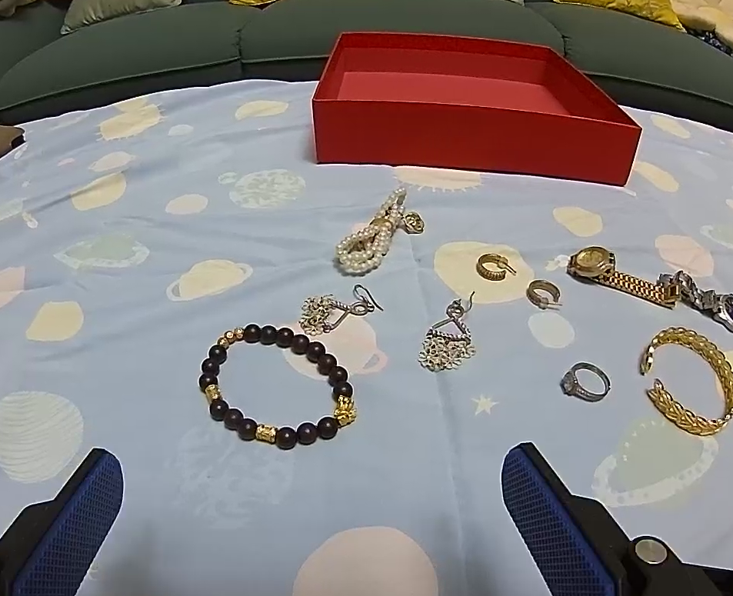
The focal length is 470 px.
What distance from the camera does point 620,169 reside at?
314mm

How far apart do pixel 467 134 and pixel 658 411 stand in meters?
0.214

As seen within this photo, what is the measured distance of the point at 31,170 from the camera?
0.361m

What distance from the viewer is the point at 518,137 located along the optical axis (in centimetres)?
30.6

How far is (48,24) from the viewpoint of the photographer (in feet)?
3.437

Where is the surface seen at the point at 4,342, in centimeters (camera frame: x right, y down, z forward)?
(-19.6, 2.2, 20.5)

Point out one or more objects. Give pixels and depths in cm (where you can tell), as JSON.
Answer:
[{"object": "planet-print tablecloth", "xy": [127, 343], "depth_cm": 20.8}, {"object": "dark beaded bracelet", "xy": [277, 384]}, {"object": "red box", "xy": [473, 109], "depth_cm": 29.5}]

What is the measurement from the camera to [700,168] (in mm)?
366

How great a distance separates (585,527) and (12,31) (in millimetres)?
1560

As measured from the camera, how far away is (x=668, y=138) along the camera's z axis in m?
0.413

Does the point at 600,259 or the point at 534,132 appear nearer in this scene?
the point at 600,259

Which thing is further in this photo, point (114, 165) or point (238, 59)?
point (238, 59)

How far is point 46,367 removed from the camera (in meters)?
0.194

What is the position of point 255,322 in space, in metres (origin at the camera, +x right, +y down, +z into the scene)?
(-0.052, 0.011, 0.220)

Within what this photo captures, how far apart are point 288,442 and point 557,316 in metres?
0.142

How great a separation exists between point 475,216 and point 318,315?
124 mm

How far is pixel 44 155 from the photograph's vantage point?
38.1cm

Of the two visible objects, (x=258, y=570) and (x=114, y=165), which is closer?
(x=258, y=570)
